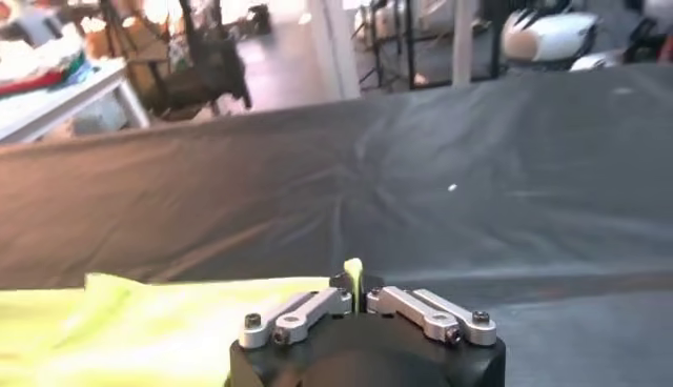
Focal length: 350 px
Next, the distance between the surface at 463,168 and the surface at 247,240. In millimetres, please. 233
distance from camera to the surface at 247,240, in millimetres? 335
i need the depth for the surface at 323,49
In millimetres, please. 1077
What's nearer the camera in this picture, the surface at 243,180 or the surface at 488,246? surface at 488,246
